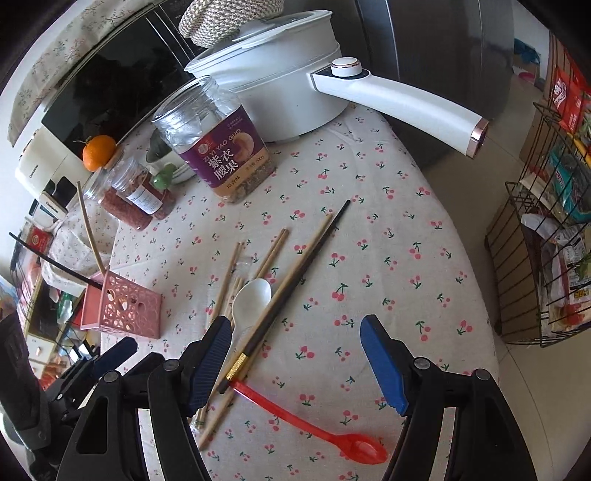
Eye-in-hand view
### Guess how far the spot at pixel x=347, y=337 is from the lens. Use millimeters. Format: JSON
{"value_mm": 192}

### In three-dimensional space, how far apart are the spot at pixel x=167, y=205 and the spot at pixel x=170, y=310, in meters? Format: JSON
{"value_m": 0.186}

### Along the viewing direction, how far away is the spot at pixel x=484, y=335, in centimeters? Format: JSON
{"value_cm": 14.5}

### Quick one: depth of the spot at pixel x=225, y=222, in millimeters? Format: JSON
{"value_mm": 294}

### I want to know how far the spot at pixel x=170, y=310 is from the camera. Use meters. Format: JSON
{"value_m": 0.270}

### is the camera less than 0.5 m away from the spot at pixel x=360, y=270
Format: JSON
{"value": true}

